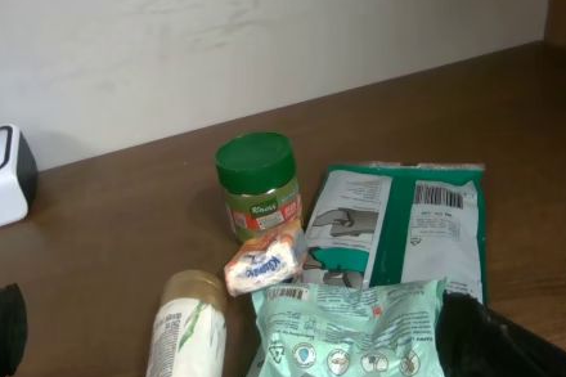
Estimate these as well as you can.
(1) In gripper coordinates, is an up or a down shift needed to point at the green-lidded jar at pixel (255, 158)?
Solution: Down.
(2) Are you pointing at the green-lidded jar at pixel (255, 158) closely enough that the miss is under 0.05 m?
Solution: No.
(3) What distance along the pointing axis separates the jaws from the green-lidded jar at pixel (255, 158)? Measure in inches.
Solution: About 9.4 in.
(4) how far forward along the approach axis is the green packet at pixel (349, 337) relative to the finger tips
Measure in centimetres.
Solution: About 9.8 cm.
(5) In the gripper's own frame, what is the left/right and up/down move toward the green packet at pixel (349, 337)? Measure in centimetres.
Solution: 7.0 cm to the right / 11.3 cm down.
